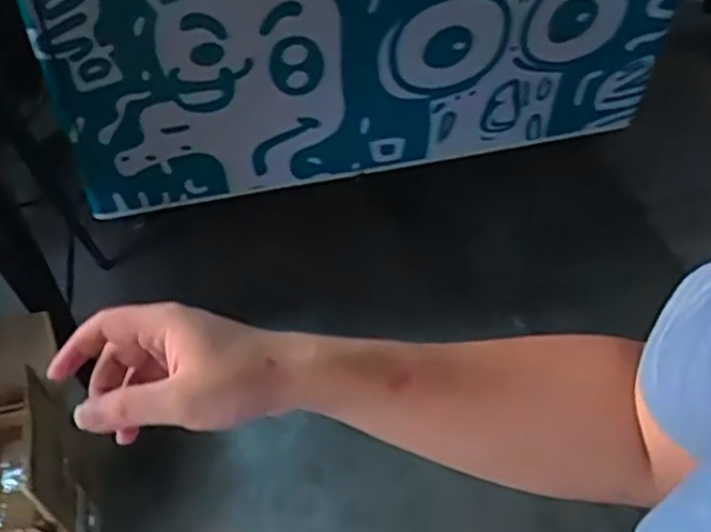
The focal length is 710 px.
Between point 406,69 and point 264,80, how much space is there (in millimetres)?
345

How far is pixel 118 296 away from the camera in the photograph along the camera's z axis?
187.7 cm

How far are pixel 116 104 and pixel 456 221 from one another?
1.028 metres

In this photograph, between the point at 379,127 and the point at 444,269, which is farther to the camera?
the point at 444,269

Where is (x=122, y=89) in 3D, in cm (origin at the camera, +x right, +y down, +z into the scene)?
(-51.2, -38.8, 149.3)

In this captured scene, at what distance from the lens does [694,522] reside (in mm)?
291

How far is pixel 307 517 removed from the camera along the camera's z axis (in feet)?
4.779

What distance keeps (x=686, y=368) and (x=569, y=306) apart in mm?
1890

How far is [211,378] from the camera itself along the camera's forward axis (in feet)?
1.286

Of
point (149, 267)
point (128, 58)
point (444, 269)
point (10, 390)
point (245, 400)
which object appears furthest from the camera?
point (444, 269)

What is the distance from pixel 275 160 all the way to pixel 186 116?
27.4 centimetres

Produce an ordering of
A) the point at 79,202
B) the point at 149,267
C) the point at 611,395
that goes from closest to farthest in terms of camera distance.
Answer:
the point at 611,395, the point at 79,202, the point at 149,267

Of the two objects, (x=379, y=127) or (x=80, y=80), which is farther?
(x=379, y=127)

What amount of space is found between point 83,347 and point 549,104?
1.656 metres

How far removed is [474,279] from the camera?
2.178 m

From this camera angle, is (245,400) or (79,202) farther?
(79,202)

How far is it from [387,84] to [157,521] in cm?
107.4

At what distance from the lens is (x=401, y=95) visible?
1.731 meters

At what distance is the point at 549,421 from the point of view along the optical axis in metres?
0.437

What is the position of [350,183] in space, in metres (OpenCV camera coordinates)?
(-0.017, -0.224, 1.912)

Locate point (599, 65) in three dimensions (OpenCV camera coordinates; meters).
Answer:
(0.597, -0.499, 1.802)

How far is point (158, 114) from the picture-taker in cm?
157.7

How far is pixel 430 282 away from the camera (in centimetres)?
219.3
